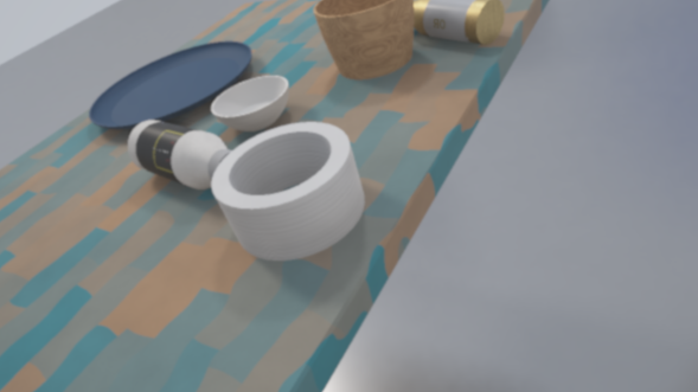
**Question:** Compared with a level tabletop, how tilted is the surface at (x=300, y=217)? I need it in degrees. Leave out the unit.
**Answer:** 90

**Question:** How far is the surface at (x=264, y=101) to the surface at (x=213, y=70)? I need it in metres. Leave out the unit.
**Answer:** 0.171

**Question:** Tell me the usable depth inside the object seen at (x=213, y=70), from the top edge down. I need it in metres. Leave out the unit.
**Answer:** 0.014

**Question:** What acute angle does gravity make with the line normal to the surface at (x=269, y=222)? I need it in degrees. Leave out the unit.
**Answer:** 90

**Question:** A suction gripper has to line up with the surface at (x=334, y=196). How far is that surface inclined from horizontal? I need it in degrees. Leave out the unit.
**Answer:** 90

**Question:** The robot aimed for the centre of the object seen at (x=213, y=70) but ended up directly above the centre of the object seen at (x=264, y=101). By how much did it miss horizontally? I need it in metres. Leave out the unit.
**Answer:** 0.196

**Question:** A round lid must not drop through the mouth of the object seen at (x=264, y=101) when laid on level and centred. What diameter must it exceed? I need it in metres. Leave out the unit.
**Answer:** 0.079

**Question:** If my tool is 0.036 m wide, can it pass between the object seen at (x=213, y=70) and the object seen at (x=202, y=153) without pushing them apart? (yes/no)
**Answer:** Yes

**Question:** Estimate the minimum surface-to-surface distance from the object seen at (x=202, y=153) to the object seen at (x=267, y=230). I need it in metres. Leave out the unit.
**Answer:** 0.016

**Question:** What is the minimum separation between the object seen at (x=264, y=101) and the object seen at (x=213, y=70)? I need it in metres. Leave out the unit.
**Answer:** 0.042

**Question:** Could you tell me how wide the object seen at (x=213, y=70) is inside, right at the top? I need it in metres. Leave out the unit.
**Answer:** 0.221

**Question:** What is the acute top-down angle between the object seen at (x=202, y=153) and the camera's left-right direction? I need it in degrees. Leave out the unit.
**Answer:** 37

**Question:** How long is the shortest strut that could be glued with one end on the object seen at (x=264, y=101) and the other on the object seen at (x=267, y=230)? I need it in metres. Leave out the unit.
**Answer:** 0.086

